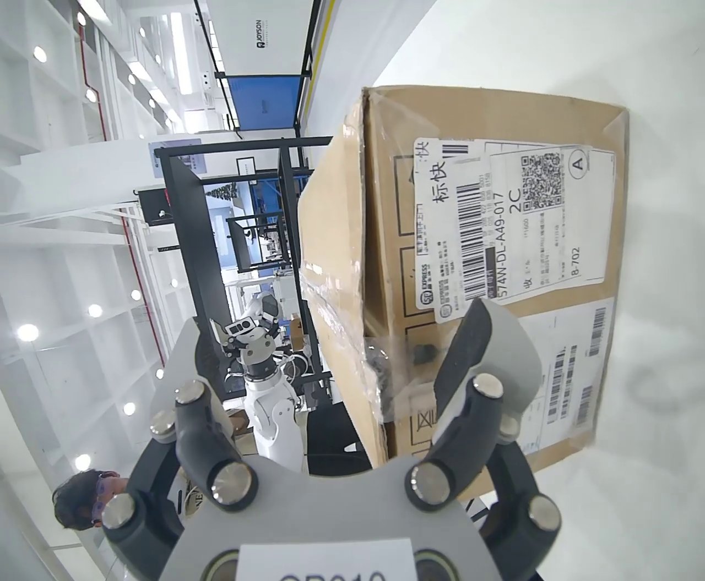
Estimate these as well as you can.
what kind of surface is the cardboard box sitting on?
a plain white surface
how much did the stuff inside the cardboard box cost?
i can't tell what the contents cost from a photo.
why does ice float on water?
ice is less dense than liquid water, so it floats.
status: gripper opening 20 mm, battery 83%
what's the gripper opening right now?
20 mm
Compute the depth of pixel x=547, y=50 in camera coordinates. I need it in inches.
about 6.5 inches
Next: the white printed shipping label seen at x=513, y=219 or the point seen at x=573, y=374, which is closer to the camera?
the white printed shipping label
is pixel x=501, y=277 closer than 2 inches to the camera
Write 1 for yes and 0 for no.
0
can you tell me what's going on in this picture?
a two-fingered gripper is held up close to a taped cardboard box with shipping labels, with a white robot arm, black frames and part of a person's head in the bright room behind, all seen sideways.
